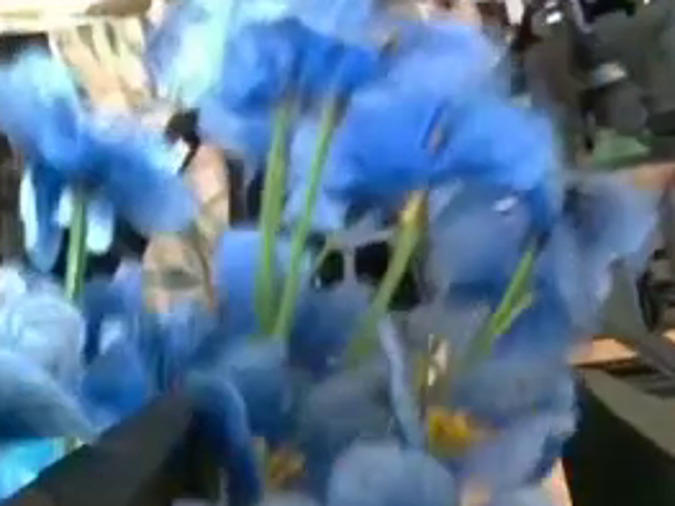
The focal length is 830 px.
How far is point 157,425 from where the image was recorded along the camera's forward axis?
0.086 meters

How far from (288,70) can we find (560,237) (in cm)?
4.1

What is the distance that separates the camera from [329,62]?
0.109 m

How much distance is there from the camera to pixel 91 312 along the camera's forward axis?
0.384 feet

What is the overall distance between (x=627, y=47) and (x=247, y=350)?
1.465 feet

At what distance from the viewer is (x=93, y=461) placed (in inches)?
3.05

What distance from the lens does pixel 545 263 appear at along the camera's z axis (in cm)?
10.6

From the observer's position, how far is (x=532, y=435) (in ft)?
0.331

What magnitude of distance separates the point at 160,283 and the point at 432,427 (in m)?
0.043

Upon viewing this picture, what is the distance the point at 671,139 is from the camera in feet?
1.826

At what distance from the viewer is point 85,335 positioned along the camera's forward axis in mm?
116

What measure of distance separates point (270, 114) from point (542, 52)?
454mm

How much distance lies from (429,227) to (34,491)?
0.190 ft

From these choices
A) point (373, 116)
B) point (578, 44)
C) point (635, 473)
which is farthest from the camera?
point (578, 44)

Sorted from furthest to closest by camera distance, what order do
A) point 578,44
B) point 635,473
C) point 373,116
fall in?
point 578,44 → point 373,116 → point 635,473

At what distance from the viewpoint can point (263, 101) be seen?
111mm

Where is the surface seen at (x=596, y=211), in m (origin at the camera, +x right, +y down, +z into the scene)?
(0.033, -0.005, 0.108)

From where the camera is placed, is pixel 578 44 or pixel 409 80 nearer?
pixel 409 80

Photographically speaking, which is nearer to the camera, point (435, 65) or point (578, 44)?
point (435, 65)

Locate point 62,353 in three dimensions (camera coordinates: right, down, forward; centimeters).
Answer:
(-3.9, 1.4, 11.5)

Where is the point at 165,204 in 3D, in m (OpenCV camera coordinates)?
(-0.025, -0.007, 0.119)
